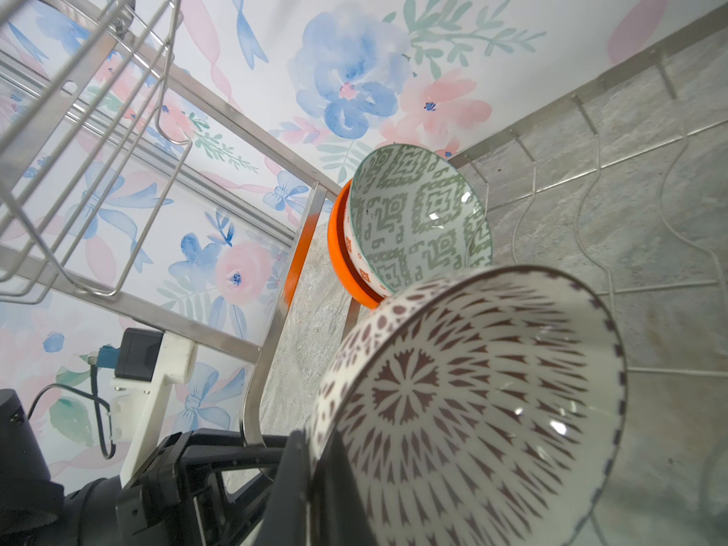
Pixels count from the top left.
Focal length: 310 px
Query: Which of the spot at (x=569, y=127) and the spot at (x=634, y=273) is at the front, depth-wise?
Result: The spot at (x=634, y=273)
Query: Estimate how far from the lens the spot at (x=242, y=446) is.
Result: 20 cm
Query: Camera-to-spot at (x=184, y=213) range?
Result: 60 cm
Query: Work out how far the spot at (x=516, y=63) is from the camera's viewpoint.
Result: 32 cm
